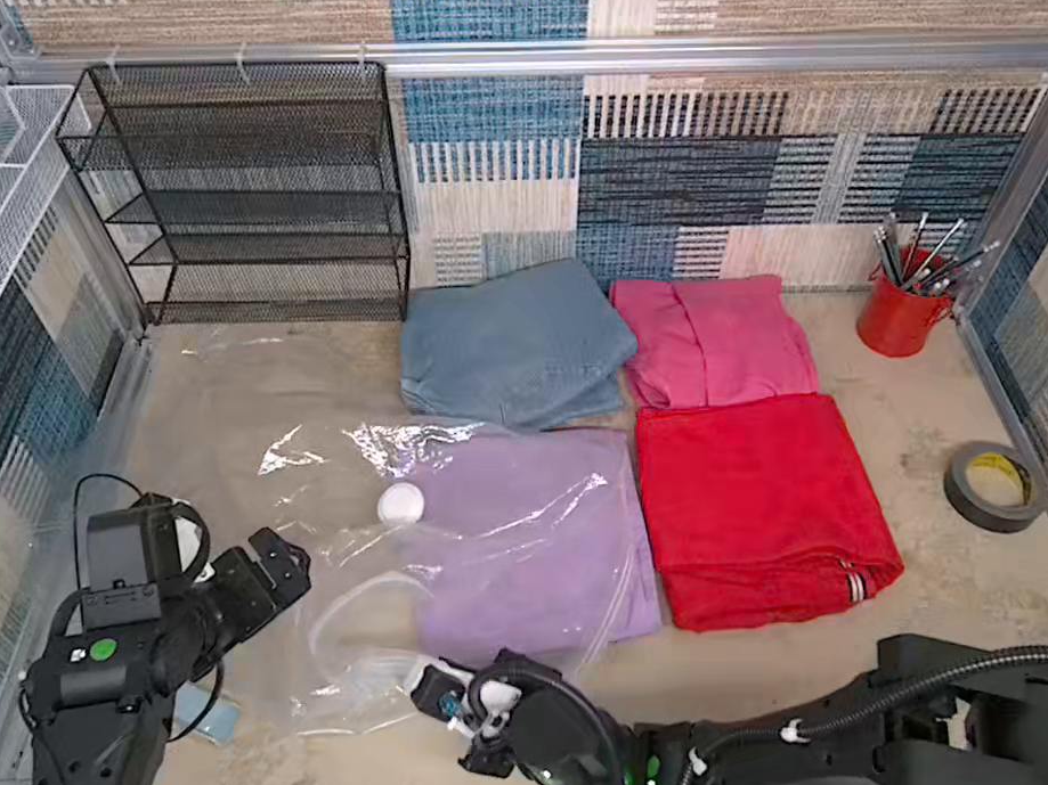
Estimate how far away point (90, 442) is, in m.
1.123
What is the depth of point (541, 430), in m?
1.059
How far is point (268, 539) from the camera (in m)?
0.724
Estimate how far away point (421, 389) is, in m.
1.047
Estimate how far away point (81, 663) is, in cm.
53.0
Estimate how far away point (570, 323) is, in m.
1.120
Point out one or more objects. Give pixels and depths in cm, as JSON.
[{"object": "blue denim jeans", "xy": [541, 346], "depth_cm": 111.6}, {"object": "pink folded trousers", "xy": [696, 343], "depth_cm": 109.7}]
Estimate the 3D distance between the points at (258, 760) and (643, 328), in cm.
66.4
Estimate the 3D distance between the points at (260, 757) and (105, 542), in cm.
37.0
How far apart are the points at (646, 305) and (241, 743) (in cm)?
71.4
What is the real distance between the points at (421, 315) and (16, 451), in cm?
49.7
